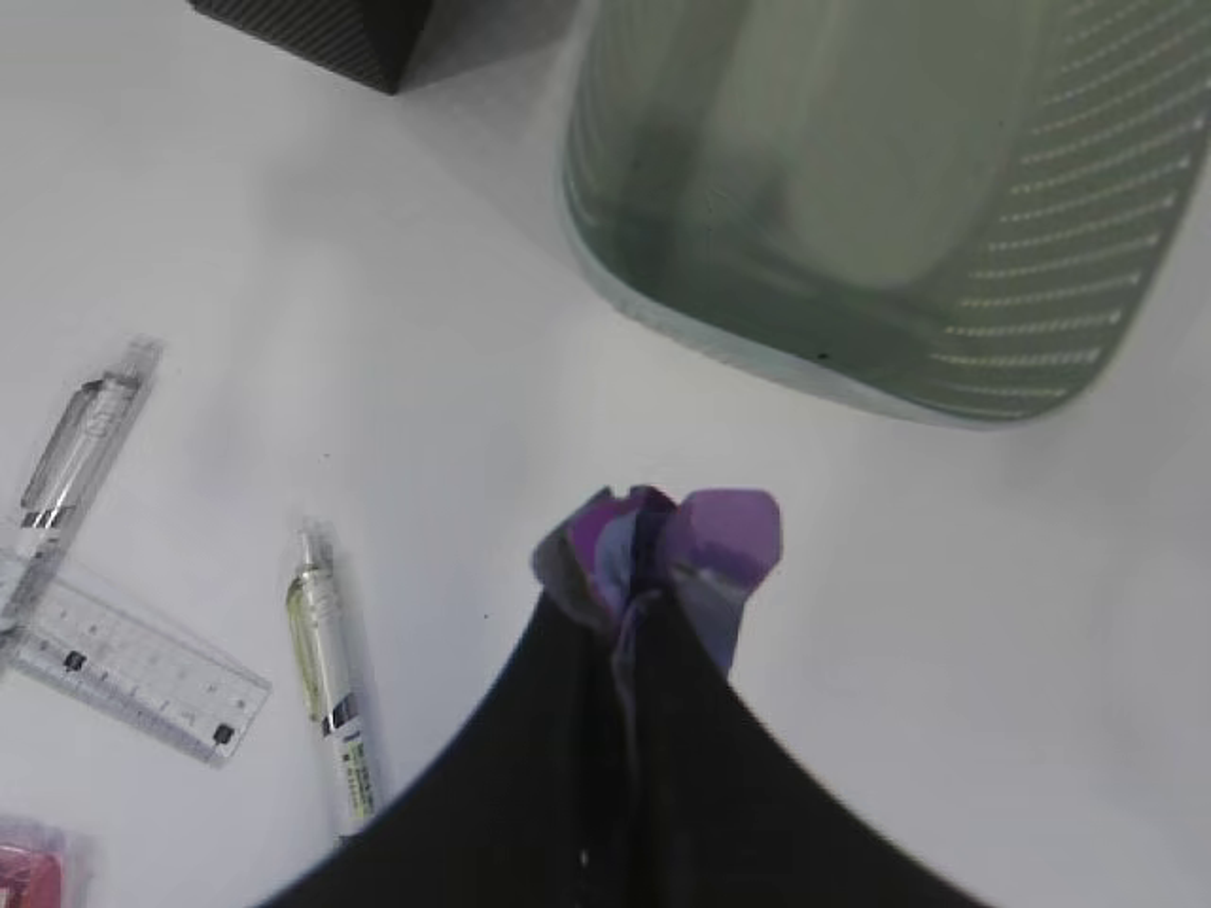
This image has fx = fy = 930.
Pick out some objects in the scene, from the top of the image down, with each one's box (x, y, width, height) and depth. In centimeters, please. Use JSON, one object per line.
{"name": "green plastic basket", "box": [564, 0, 647, 422], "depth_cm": 32.0}
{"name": "pen", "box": [0, 339, 161, 312], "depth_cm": 29.0}
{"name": "pen", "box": [286, 528, 91, 312], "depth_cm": 29.2}
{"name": "clear plastic ruler", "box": [0, 550, 271, 216], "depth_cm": 29.4}

